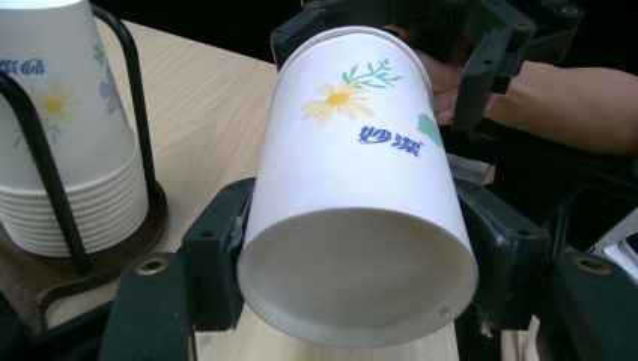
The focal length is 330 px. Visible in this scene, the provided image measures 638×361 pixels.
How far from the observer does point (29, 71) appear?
0.410 ft

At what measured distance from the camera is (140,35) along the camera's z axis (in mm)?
461

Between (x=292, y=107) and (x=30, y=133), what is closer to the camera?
(x=292, y=107)

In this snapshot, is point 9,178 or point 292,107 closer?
point 292,107

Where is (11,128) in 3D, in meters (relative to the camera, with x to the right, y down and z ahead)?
(-0.127, -0.021, 0.133)

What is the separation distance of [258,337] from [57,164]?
0.135m

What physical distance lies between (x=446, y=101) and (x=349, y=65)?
0.456 feet

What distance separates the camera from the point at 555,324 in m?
0.061

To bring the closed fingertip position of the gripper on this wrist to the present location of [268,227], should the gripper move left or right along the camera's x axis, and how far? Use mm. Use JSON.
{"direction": "left", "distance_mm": 19}

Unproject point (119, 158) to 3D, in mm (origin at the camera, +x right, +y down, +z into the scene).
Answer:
(-107, -12, 174)

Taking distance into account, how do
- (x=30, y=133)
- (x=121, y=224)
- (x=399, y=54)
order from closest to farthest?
(x=399, y=54) < (x=30, y=133) < (x=121, y=224)

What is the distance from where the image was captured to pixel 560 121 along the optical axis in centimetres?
32.4

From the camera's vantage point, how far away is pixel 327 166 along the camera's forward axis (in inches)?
2.43

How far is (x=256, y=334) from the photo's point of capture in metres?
0.188

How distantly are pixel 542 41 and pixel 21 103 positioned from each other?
7.74 inches

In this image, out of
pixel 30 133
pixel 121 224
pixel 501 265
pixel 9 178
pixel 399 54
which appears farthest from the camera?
pixel 121 224

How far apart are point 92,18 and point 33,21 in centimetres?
2.6

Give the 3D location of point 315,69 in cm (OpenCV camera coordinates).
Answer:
(-0.1, -3.1, 9.0)

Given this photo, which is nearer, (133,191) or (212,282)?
(212,282)

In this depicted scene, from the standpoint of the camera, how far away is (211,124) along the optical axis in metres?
0.336

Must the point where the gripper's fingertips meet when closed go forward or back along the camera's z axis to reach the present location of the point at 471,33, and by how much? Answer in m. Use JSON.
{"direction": "forward", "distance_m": 0.041}

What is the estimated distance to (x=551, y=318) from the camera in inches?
2.44

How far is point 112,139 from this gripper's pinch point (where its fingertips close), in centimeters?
12.9

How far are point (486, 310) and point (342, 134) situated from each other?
0.052 metres

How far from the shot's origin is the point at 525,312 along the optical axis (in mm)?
69

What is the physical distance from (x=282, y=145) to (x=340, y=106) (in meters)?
0.016

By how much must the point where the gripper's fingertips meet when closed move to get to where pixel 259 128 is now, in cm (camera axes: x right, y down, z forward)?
(-7.4, -6.3, 23.6)
